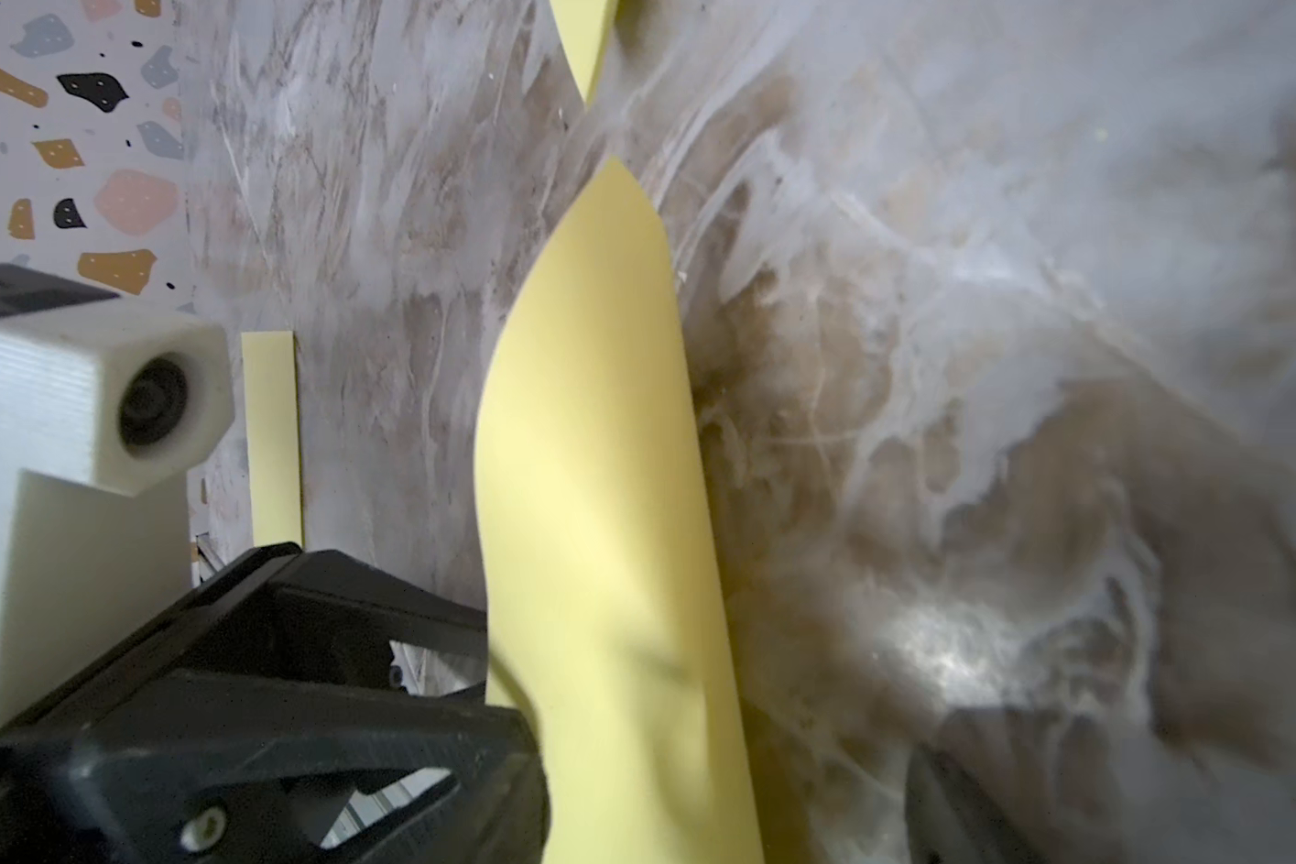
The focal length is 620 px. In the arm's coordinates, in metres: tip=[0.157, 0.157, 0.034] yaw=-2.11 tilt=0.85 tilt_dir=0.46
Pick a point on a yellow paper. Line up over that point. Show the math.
Yellow paper: pixel (609, 630)
Going straight down, the gripper lands at: (823, 728)
Error right in the image ≈ -0.027 m
Error up in the image ≈ 0.016 m
Image right, in the arm's axes = (cos(yaw), sin(yaw)) = (cos(-2.11), sin(-2.11)) = (-0.513, -0.858)
Image up, in the arm's axes = (-sin(yaw), cos(yaw)) = (0.858, -0.513)
Move = error right * image right + error up * image up = -0.027 * (-0.513, -0.858) + 0.016 * (0.858, -0.513) = (0.028, 0.015) m
Target = tip + move = (0.157, 0.157) + (0.028, 0.015) = (0.185, 0.172) m
Length of the move = sqrt(0.028^2 + 0.015^2) = 0.032 m
Already lined up (within 0.02 m)? 0.032 >= 0.02, so no
